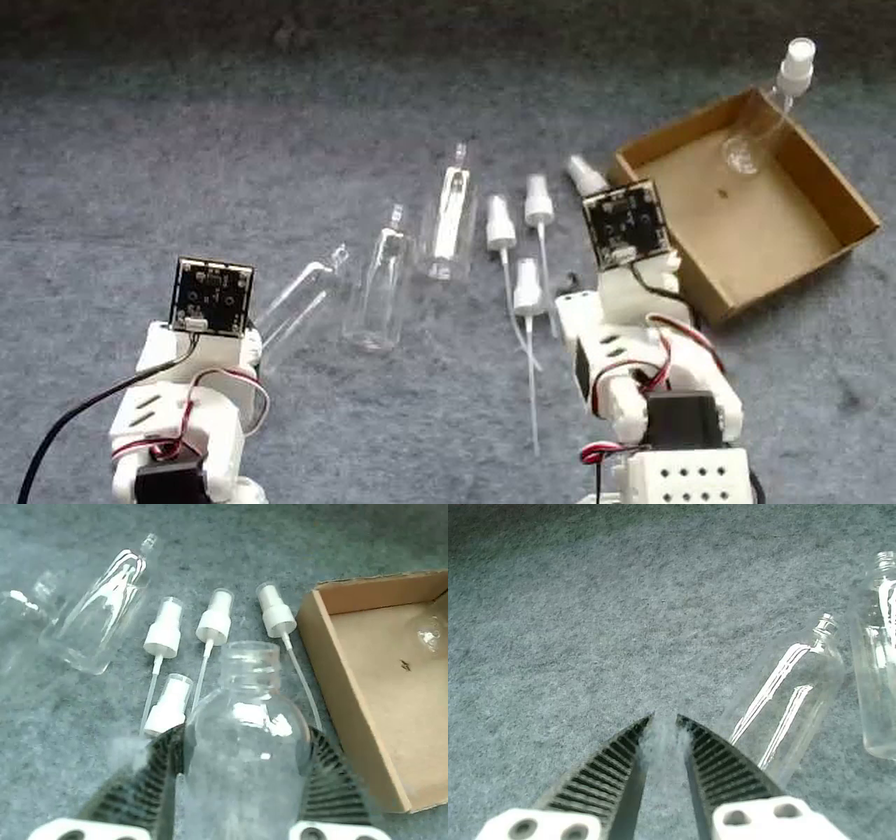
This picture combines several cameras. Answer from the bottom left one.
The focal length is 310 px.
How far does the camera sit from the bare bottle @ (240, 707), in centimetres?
~10.0 centimetres.
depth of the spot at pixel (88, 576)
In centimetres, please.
~24.4 centimetres.
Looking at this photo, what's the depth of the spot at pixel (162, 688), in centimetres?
~22.1 centimetres.
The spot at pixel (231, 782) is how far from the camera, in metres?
~0.097 metres.
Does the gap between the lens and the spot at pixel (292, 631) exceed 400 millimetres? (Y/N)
N.
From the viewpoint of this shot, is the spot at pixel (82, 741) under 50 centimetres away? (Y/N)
Y.
